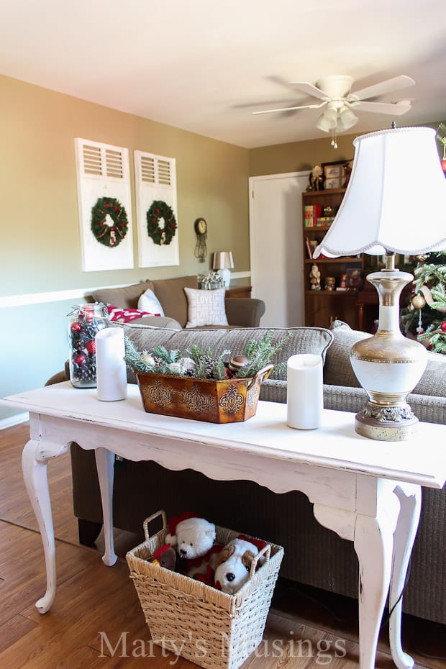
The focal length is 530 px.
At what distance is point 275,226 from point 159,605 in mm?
5686

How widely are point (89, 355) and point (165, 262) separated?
368 cm

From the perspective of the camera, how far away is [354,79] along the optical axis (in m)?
4.04

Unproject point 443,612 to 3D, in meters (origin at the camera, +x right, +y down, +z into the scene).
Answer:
(0.60, 0.75, 1.44)

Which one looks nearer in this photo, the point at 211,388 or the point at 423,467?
the point at 423,467

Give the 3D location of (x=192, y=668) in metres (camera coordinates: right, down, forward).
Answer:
(-0.09, 0.94, 1.49)

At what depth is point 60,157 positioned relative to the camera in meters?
4.17

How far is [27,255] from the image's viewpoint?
397 cm

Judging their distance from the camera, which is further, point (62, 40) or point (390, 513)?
point (62, 40)

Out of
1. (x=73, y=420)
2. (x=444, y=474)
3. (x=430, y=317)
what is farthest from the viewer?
(x=430, y=317)

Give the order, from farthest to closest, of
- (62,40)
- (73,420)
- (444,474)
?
(62,40) > (73,420) > (444,474)

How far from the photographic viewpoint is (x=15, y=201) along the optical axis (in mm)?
3842

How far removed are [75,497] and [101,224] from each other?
2858 millimetres

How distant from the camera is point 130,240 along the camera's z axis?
16.0 feet

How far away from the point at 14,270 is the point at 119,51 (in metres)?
1.66

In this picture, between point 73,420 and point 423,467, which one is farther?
point 73,420

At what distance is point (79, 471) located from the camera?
212cm

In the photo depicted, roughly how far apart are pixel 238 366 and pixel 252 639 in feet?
2.58

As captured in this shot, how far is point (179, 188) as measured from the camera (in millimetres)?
5508

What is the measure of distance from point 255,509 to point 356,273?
186 inches

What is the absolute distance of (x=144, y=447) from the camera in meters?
1.44

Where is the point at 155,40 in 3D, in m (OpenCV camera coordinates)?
(-0.41, -1.76, 3.19)

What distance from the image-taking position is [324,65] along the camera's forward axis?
12.2 ft
